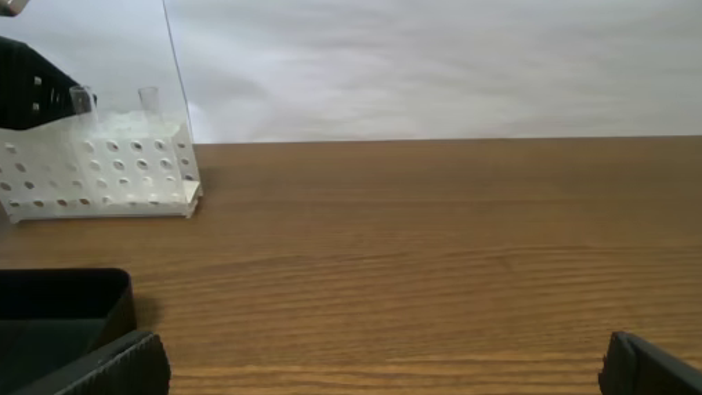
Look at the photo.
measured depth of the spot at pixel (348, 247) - 420 mm
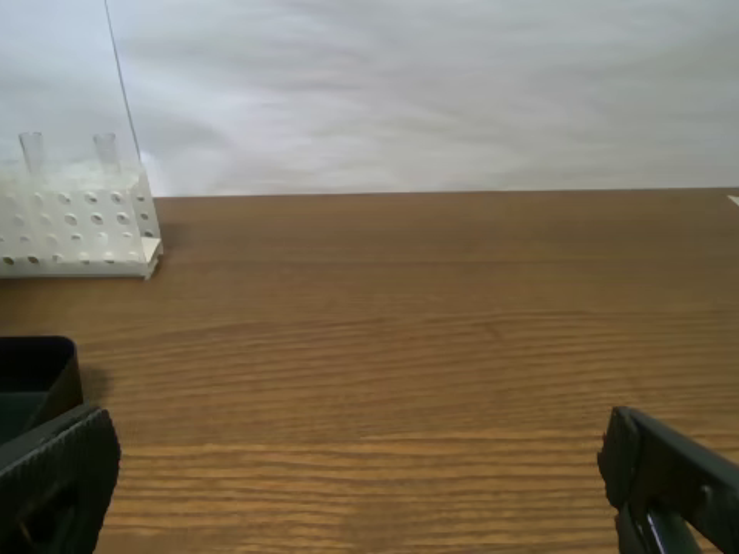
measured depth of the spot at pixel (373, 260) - 494 mm
